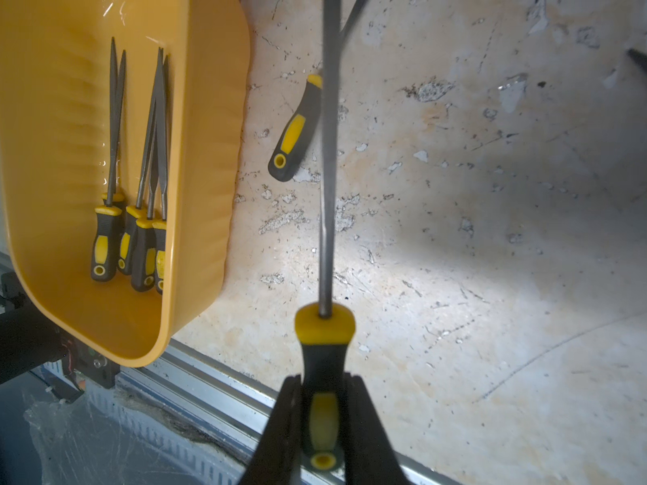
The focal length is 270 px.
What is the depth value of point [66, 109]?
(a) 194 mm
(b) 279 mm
(a) 194 mm

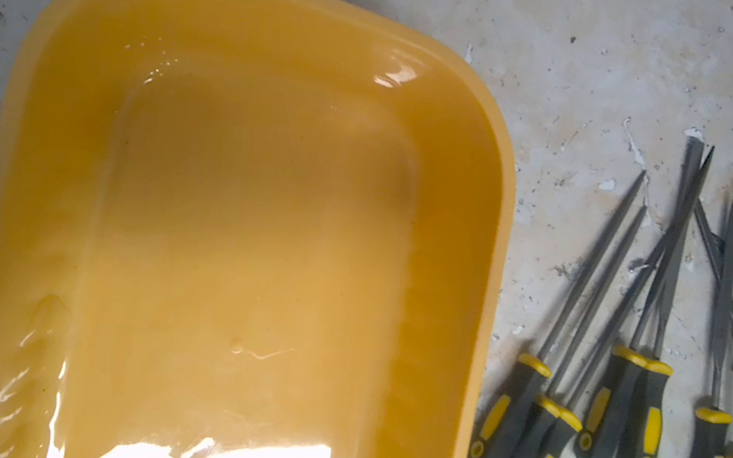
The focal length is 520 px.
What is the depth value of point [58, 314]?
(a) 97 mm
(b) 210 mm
(b) 210 mm

